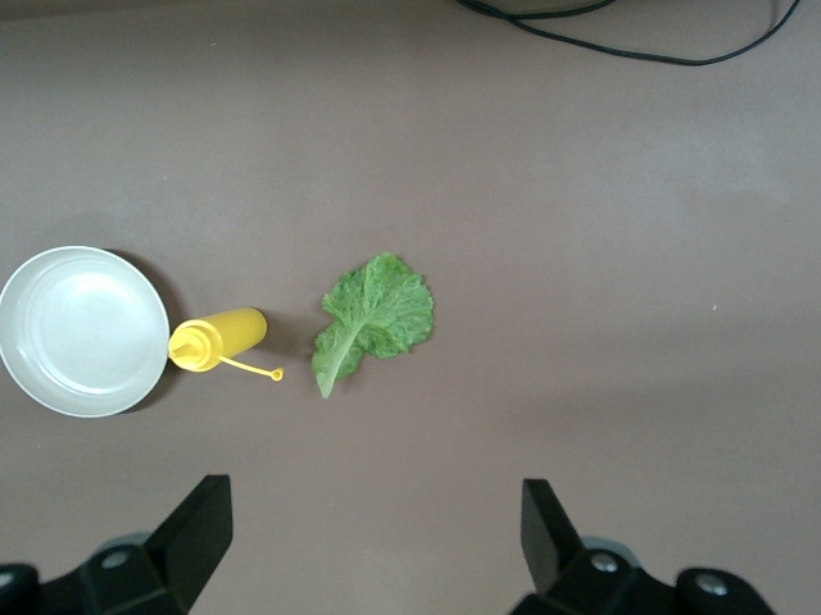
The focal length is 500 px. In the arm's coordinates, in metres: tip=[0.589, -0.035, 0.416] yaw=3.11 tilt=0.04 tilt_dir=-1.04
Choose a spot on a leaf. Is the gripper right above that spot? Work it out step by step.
Leaf: pixel (380, 304)
Going straight down, the gripper lands at: (409, 333)
Gap right in the picture ≈ -0.032 m
Gap up in the picture ≈ 0.034 m
Picture right, in the arm's axes = (cos(yaw), sin(yaw)) = (cos(3.11), sin(3.11)) = (-1.000, 0.032)
Picture up, in the arm's axes = (-sin(yaw), cos(yaw)) = (-0.032, -1.000)
Move = gap right × picture right + gap up × picture up = -0.032 × (-1.000, 0.032) + 0.034 × (-0.032, -1.000) = (0.031, -0.035) m
Goal = tip + move = (0.589, -0.035) + (0.031, -0.035) = (0.620, -0.070) m
Distance to move = √(0.031² + (-0.035)²) = 0.047 m
Lined up (within 0.02 m)? 0.047 ≥ 0.02, so no
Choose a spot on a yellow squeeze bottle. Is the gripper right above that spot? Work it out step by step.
Yellow squeeze bottle: pixel (203, 342)
Going straight down, the gripper lands at: (409, 333)
Gap right in the picture ≈ -0.176 m
Gap up in the picture ≈ 0.011 m
Picture right, in the arm's axes = (cos(yaw), sin(yaw)) = (cos(3.11), sin(3.11)) = (-1.000, 0.032)
Picture up, in the arm's axes = (-sin(yaw), cos(yaw)) = (-0.032, -1.000)
Move = gap right × picture right + gap up × picture up = -0.176 × (-1.000, 0.032) + 0.011 × (-0.032, -1.000) = (0.176, -0.017) m
Goal = tip + move = (0.589, -0.035) + (0.176, -0.017) = (0.765, -0.052) m
Distance to move = √(0.176² + (-0.017)²) = 0.177 m
Lined up (within 0.02 m)? 0.177 ≥ 0.02, so no
